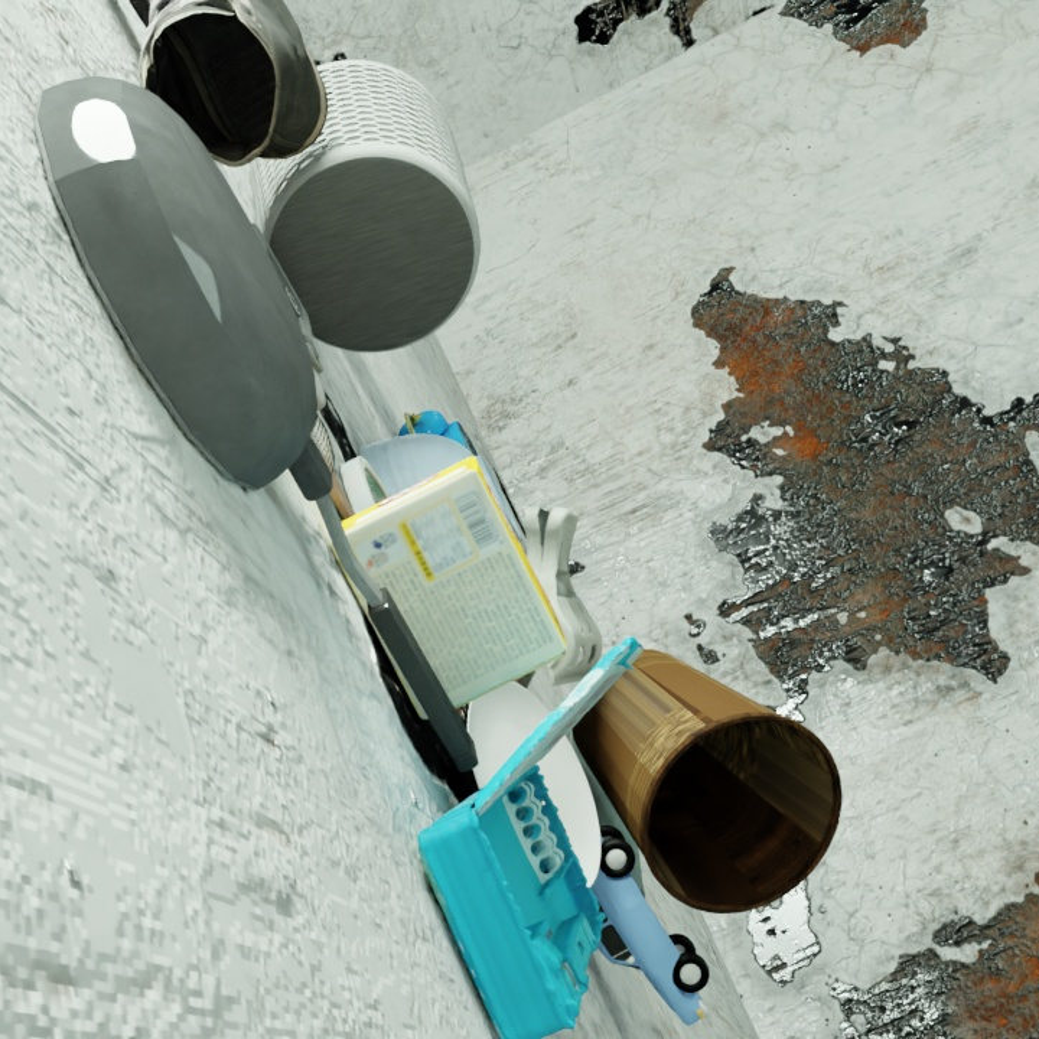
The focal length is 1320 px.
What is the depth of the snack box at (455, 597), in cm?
67.8
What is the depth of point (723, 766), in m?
0.820
